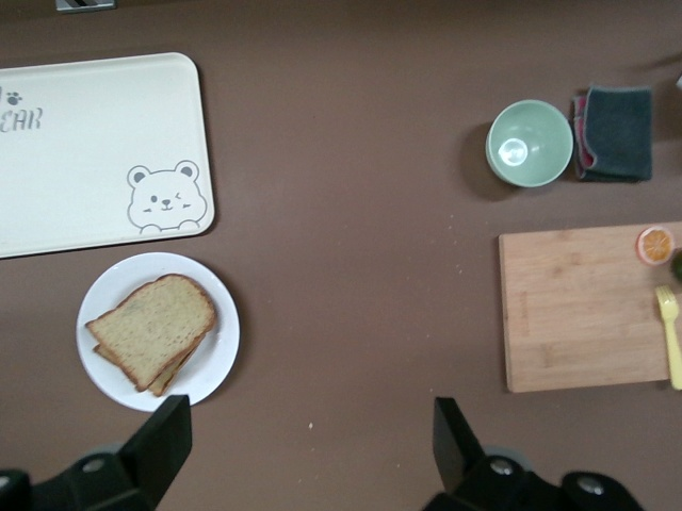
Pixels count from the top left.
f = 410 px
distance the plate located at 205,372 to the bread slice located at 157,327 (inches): 4
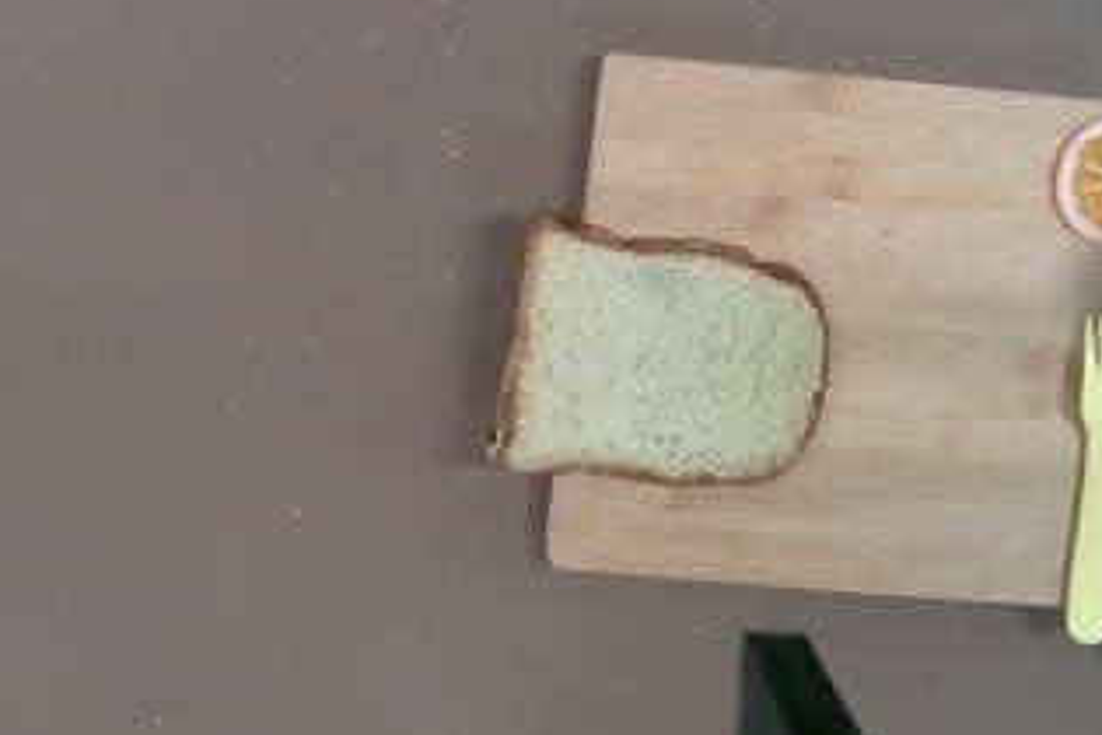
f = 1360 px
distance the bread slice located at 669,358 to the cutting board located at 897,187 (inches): 5
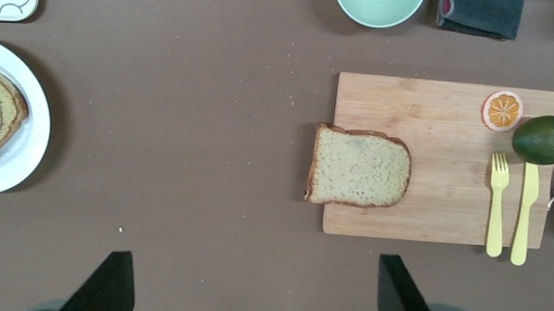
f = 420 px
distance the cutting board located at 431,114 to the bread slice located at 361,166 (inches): 5
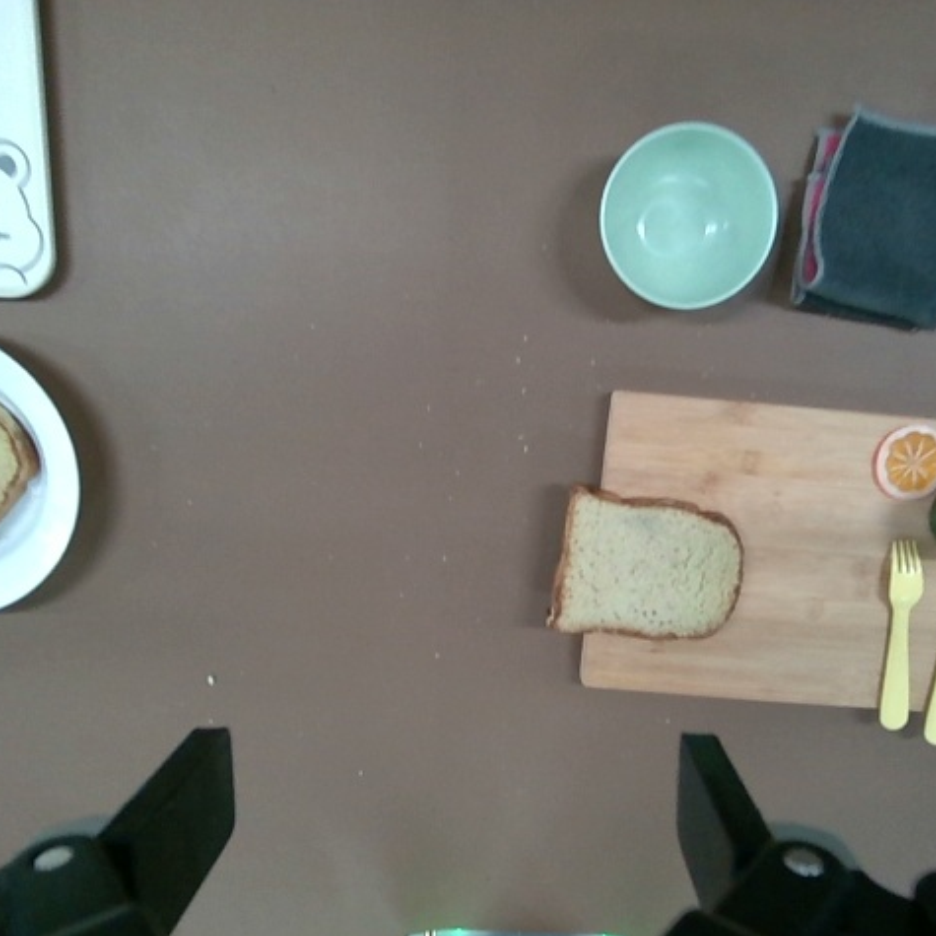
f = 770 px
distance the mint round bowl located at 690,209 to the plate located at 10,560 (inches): 23
